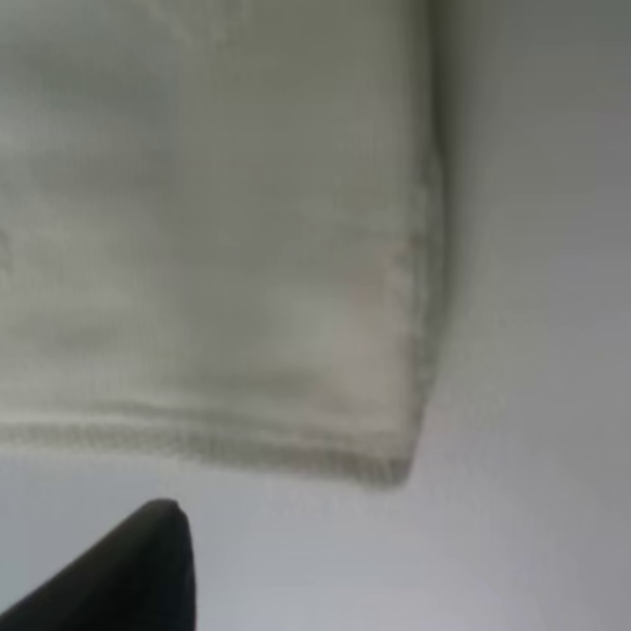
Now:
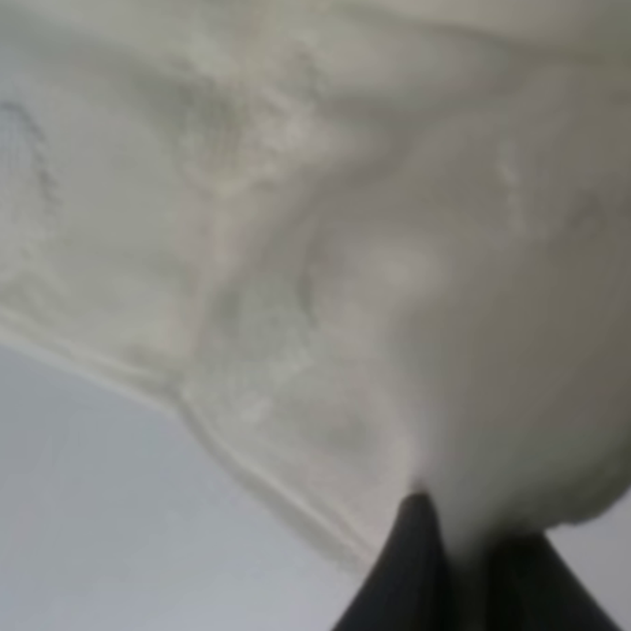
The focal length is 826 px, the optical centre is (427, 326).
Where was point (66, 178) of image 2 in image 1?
out of view
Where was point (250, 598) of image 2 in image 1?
out of view
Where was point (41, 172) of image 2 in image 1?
out of view
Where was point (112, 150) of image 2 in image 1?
out of view
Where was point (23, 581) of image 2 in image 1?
out of view
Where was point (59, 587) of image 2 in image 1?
out of view
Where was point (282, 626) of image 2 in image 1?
out of view
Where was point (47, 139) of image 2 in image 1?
out of view
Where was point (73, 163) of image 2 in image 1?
out of view
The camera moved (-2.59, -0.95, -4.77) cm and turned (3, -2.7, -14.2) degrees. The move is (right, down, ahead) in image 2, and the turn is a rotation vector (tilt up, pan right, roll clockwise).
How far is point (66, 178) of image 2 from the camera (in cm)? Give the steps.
Same point in image 1: out of view, so can't triangulate
Estimated depth ~ 18.5 cm
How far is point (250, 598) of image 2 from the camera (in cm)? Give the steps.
Same point in image 1: out of view, so can't triangulate
Estimated depth ~ 20.5 cm
